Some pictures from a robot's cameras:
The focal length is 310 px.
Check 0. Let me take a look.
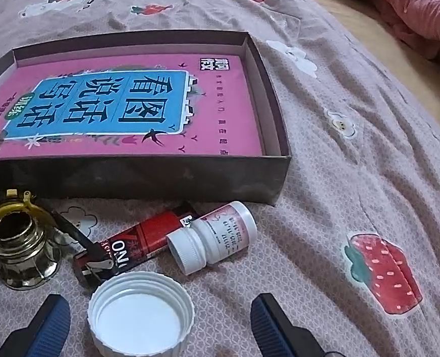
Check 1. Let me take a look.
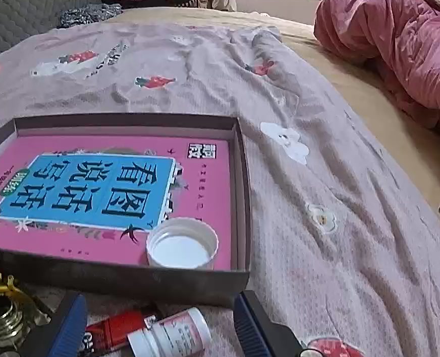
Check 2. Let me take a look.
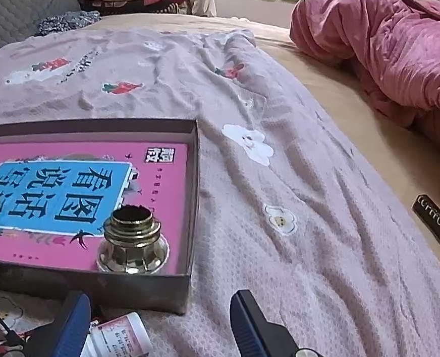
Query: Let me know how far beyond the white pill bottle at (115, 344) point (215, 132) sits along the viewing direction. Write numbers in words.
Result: two hundred forty millimetres
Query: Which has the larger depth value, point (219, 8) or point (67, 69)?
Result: point (219, 8)
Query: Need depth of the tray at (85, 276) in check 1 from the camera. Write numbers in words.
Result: one hundred eighty-two millimetres
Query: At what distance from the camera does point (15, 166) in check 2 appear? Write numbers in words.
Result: three hundred three millimetres
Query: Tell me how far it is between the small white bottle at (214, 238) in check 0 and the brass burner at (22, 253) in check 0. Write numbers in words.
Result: one hundred seven millimetres
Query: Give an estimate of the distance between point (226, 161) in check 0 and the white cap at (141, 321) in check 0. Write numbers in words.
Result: ninety-seven millimetres
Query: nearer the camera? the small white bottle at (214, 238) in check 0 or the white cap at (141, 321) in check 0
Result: the white cap
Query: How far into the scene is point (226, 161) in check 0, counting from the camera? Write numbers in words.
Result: one hundred seventy-four millimetres
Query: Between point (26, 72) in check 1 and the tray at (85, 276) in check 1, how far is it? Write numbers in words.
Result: six hundred fourteen millimetres
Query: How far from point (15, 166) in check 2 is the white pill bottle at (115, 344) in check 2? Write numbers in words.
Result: two hundred sixty-two millimetres
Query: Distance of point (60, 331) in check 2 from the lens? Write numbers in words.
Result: seventy-seven millimetres
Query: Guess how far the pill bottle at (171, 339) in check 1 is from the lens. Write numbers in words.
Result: one hundred fifty-eight millimetres
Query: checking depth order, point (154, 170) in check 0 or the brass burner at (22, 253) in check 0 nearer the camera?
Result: the brass burner at (22, 253) in check 0
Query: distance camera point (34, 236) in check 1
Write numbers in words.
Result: two hundred twenty-two millimetres
